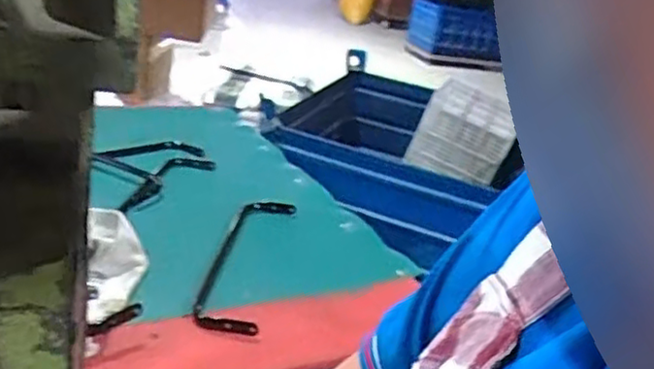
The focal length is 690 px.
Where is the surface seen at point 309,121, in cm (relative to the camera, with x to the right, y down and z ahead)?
(-6.7, -23.5, 258.4)

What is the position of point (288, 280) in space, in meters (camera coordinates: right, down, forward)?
(-0.054, 0.136, 0.977)

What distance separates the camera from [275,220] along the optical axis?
1155 millimetres

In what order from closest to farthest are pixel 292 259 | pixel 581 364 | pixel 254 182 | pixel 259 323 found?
1. pixel 581 364
2. pixel 259 323
3. pixel 292 259
4. pixel 254 182

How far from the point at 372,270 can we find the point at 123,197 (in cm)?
42.5

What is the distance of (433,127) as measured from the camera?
2.679 metres

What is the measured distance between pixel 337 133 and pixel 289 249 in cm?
176.4

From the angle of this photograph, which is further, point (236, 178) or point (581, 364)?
point (236, 178)

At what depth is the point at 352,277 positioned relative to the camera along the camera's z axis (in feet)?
3.322

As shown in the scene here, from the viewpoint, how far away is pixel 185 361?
780 millimetres

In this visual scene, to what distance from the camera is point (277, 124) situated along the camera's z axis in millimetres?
2184

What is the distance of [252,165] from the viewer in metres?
1.371

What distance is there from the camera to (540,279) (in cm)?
28.0

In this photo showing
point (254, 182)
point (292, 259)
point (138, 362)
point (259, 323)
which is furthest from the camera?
point (254, 182)

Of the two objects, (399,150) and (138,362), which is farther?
(399,150)

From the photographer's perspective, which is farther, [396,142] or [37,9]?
[396,142]

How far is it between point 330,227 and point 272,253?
152 millimetres

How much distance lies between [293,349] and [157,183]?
490 mm

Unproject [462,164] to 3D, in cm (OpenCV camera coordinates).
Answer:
(52.4, -7.7, 266.3)

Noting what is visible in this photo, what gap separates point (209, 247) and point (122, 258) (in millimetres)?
251

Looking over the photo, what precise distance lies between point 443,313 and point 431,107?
7.906ft

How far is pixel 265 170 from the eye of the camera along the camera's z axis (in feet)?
4.422

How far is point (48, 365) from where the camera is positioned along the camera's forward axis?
0.143 m
